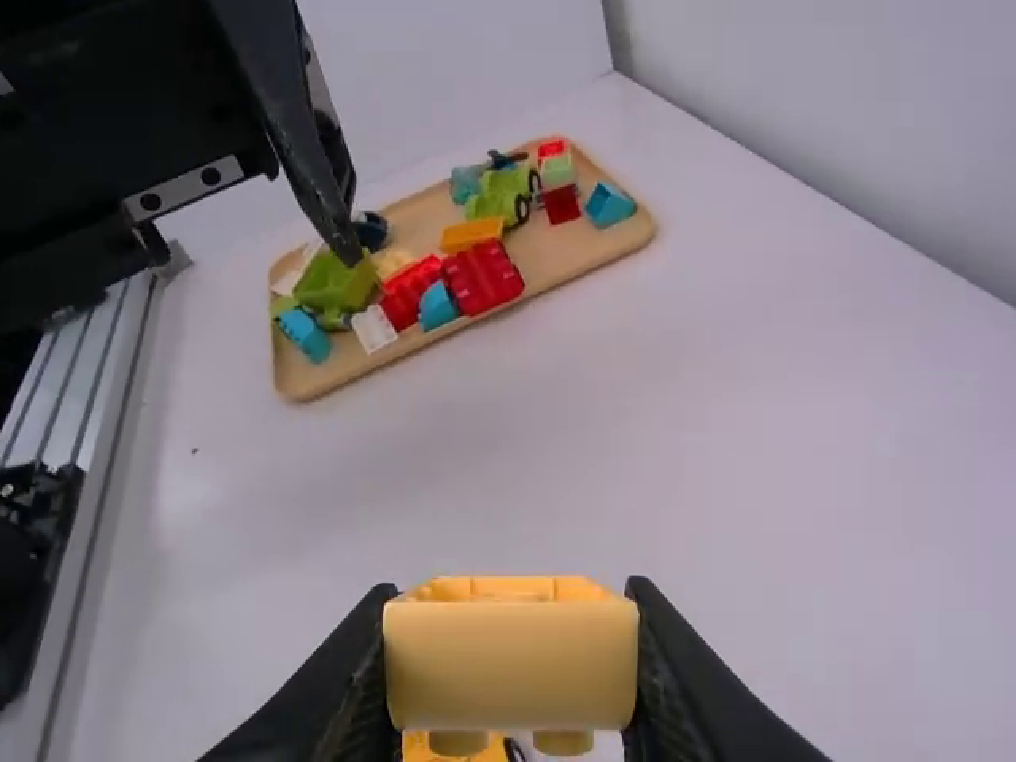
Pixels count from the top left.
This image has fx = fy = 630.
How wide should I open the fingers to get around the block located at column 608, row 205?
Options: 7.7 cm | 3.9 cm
3.9 cm
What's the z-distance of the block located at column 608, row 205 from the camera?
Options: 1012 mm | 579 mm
579 mm
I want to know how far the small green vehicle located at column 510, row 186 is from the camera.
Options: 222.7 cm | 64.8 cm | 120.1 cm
64.8 cm
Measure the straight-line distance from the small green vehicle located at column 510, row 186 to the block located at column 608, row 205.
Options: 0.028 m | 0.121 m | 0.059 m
0.121 m
